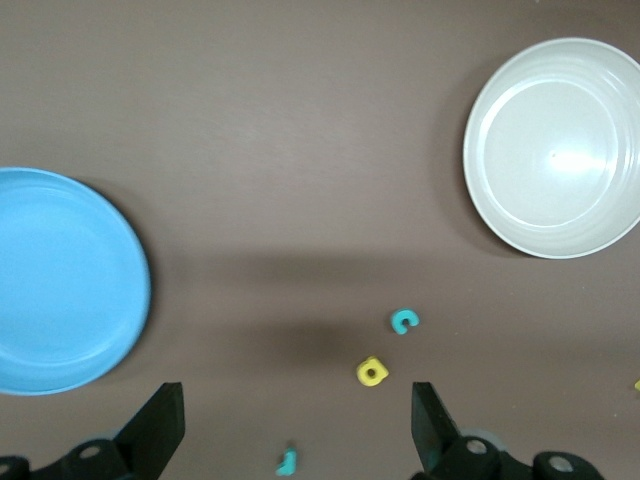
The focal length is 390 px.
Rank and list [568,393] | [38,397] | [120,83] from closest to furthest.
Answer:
[120,83] → [38,397] → [568,393]

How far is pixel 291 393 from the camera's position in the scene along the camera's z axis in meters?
0.39

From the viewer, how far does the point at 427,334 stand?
390mm

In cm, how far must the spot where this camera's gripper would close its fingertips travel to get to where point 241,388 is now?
24.2

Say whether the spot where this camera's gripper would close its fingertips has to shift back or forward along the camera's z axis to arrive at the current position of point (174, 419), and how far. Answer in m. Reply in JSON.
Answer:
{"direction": "back", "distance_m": 0.023}

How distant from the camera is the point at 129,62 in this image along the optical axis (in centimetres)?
33.9

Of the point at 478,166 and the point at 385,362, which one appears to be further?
the point at 385,362

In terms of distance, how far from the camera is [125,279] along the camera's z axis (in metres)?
0.35

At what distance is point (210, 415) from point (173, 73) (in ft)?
1.07

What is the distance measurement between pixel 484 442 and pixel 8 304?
16.11 inches

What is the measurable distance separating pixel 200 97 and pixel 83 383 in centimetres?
27.6

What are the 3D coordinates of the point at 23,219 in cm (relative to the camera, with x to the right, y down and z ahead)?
(-26.6, -2.2, 34.1)

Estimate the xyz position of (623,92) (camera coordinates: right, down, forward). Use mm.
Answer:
(282, -143, 361)

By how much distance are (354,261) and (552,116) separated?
0.767ft

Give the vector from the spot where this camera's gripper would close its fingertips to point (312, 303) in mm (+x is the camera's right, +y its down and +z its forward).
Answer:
(0, -5, 213)

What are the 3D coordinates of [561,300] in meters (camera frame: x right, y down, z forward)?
(0.247, 0.058, 0.398)

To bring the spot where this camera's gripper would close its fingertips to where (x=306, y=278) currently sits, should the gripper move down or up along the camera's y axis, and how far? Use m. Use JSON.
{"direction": "up", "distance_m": 0.029}

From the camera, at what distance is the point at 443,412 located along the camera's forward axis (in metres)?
0.12

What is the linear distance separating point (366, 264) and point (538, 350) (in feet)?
0.68

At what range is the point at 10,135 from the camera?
1.109 feet

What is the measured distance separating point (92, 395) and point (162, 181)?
0.714 ft

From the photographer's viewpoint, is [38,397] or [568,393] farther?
[568,393]

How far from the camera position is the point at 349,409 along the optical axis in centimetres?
39.3

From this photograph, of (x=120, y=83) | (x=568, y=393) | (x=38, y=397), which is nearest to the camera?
(x=120, y=83)

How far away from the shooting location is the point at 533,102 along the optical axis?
0.36 meters

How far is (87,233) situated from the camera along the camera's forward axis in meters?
0.35
